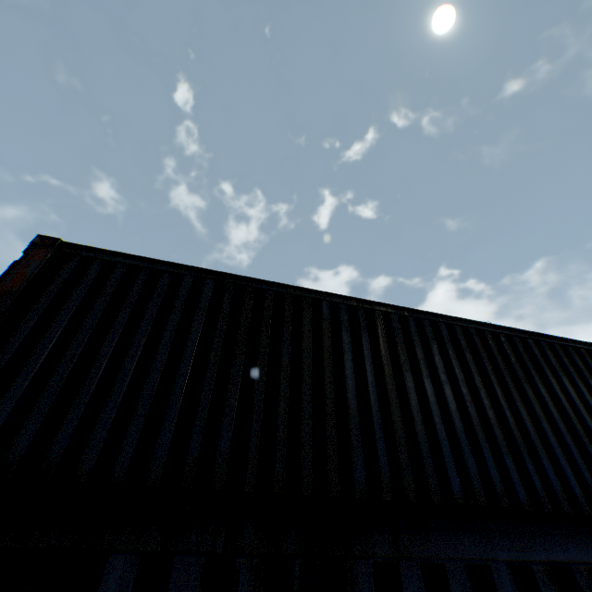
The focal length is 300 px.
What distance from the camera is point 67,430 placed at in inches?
111

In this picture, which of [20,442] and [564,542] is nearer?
[564,542]

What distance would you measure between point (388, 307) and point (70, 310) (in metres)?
4.45

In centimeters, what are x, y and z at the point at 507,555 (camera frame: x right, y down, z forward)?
(128, 157, 179)

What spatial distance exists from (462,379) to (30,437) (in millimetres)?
5207

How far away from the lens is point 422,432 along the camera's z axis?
3.72 metres

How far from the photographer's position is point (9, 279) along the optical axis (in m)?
3.53

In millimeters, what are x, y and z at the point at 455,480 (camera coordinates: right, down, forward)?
(1861, 2153, 3453)

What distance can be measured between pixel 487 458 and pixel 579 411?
219 centimetres

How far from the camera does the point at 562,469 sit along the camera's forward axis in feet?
12.8

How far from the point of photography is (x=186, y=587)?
138cm

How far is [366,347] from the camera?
432 cm

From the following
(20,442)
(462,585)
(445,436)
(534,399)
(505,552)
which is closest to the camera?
(462,585)

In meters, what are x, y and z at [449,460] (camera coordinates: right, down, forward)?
(1.85, 1.99, 3.58)

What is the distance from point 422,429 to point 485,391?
4.53ft

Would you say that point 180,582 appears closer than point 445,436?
Yes

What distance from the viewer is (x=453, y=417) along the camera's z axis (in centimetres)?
397

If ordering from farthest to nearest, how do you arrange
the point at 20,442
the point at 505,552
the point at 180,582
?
the point at 20,442 → the point at 505,552 → the point at 180,582

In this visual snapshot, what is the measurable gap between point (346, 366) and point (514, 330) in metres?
3.59

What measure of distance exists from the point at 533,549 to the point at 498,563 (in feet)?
0.95

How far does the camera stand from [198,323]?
3.87 metres

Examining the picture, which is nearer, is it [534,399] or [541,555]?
[541,555]

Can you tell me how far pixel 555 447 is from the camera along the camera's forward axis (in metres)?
4.08
